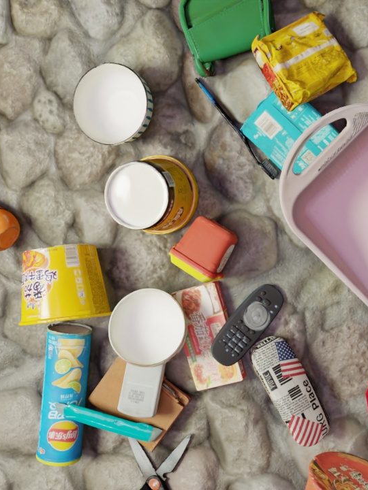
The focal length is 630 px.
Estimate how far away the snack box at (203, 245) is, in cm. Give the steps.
Edge pixels: (220, 224), (189, 274)
Actual size parallel to the image plane ≈ 8.5 cm
Apparent size = √((220 - 189)² + (274 - 224)²) = 59 px
Distance = focal length · actual size / apparent size = 630 · 8.5 / 59 = 90.8 cm
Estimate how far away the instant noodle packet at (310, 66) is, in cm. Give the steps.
Edge pixels: (264, 77), (339, 43)
Actual size parallel to the image plane ≈ 11.0 cm
Apparent size = √((339 - 264)² + (77 - 43)²) = 82 px
Distance = focal length · actual size / apparent size = 630 · 11.0 / 82 = 84.5 cm
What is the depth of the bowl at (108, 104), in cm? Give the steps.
Edge pixels: (112, 62), (112, 145)
Actual size parallel to the image plane ≈ 12.1 cm
Apparent size = 145 - 62 = 83 px
Distance = focal length · actual size / apparent size = 630 · 12.1 / 83 = 91.8 cm
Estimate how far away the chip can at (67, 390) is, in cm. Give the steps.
Edge pixels: (70, 322), (58, 466)
Actual size parallel to the image plane ≈ 22.7 cm
Apparent size = √((70 - 58)² + (466 - 322)²) = 144 px
Distance = focal length · actual size / apparent size = 630 · 22.7 / 144 = 99.3 cm
